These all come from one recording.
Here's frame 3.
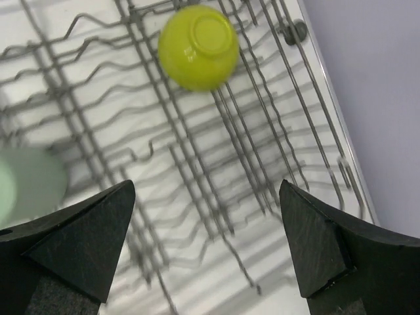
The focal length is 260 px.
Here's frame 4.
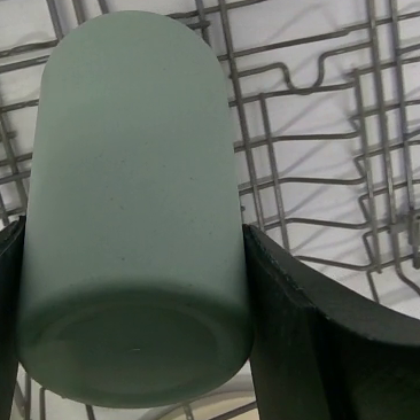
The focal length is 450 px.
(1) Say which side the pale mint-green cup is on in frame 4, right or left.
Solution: Left.
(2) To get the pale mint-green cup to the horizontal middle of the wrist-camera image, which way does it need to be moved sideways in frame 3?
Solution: Right.
